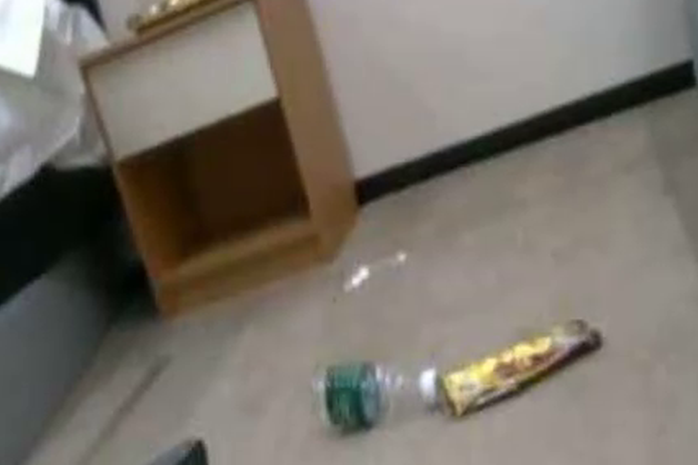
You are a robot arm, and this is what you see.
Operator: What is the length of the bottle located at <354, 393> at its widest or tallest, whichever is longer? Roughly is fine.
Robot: About 160 millimetres.
